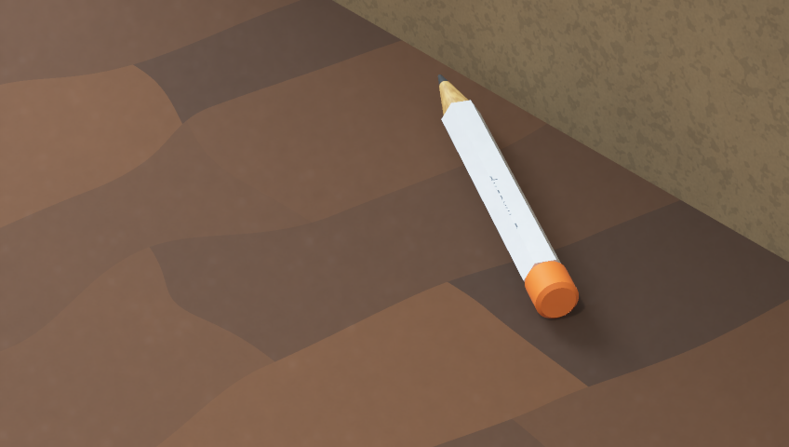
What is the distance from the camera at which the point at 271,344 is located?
1.638ft

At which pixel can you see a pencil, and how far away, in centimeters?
[507, 206], 52.5 centimeters

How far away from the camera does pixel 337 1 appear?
2.049ft

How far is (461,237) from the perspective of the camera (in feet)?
1.746

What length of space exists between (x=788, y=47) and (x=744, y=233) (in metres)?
0.057

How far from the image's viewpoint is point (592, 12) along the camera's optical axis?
1.772 ft

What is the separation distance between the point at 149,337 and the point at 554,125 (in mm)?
132

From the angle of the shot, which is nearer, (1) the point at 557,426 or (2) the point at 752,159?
(1) the point at 557,426

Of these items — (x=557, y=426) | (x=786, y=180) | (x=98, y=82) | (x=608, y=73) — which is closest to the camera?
(x=557, y=426)

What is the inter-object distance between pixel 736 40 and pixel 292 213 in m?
0.119

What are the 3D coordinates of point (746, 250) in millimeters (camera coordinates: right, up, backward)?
(86, -7, -526)

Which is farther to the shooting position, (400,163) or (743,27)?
(400,163)

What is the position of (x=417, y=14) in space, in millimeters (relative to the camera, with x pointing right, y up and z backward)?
(6, 58, -597)

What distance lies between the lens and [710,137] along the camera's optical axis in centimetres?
52.5

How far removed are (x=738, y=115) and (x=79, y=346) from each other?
0.543 ft

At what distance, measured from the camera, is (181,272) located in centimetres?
52.2

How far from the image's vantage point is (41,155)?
22.16 inches

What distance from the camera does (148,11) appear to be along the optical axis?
62.2cm
